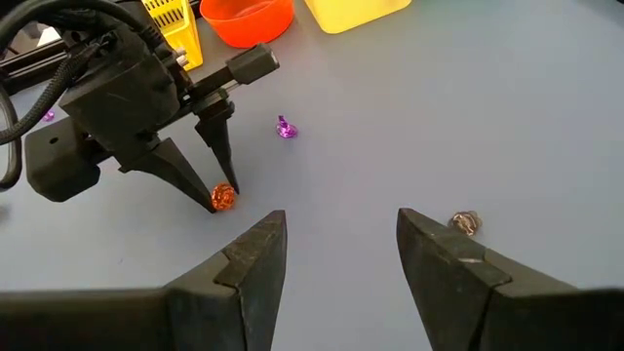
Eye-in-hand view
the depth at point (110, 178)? Close to 0.327 m.
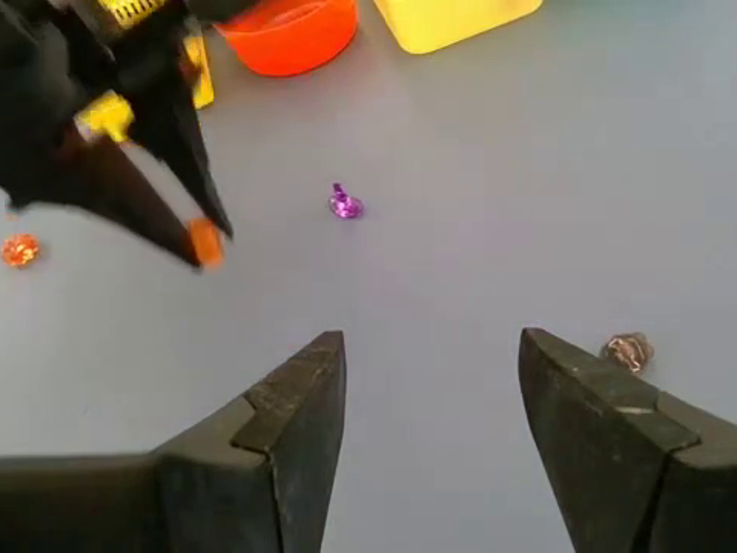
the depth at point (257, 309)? Close to 0.283 m.
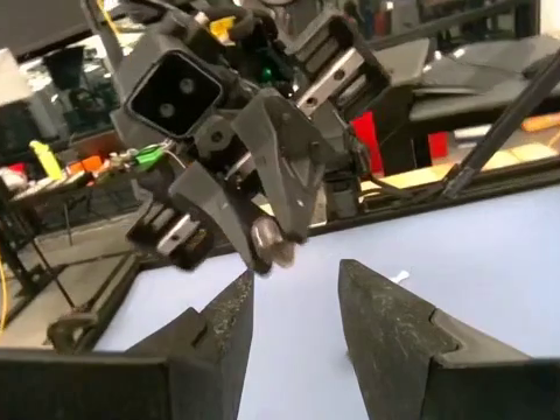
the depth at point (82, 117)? Close to 3.260 m.
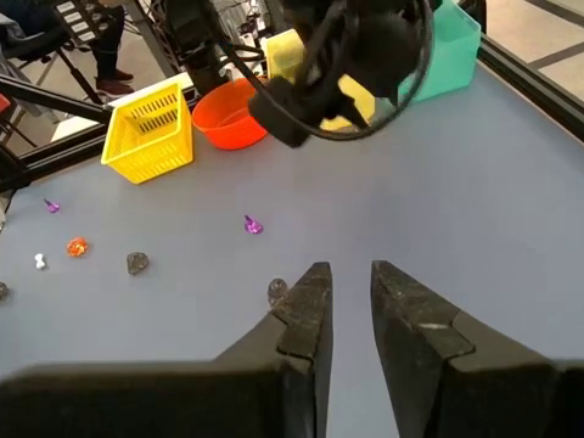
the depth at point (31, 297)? Close to 0.480 m.
